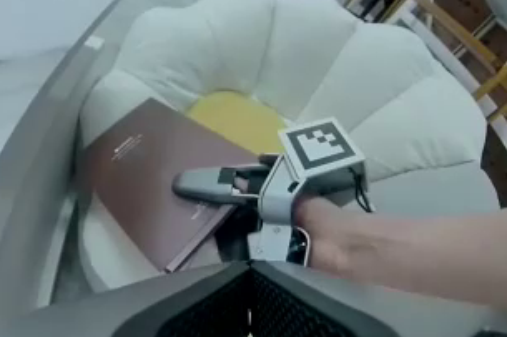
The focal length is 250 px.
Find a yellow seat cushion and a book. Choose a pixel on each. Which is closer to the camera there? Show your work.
Yellow seat cushion: at (235, 117), depth ≈ 49.5 cm
Book: at (130, 166), depth ≈ 28.1 cm
Compare the depths: 28.1 < 49.5
Closer to the camera: book
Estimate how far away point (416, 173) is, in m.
0.443
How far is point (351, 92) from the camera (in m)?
0.550
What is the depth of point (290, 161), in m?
0.212
